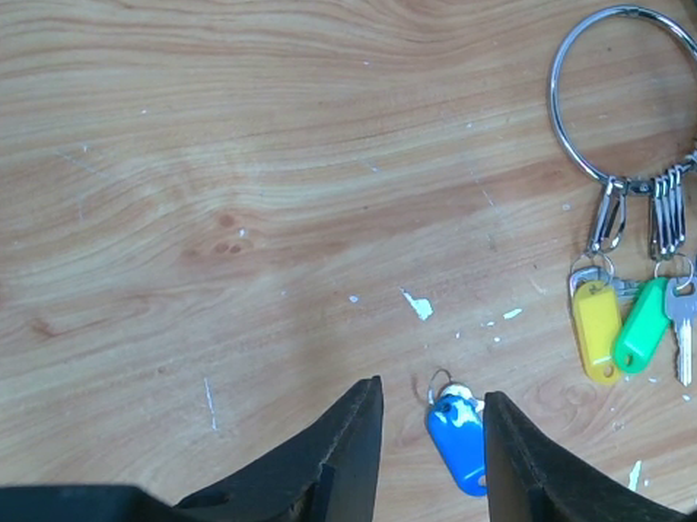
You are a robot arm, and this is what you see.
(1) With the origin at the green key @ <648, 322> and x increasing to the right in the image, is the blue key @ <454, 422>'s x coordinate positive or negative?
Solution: negative
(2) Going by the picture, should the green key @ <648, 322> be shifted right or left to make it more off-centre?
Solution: right
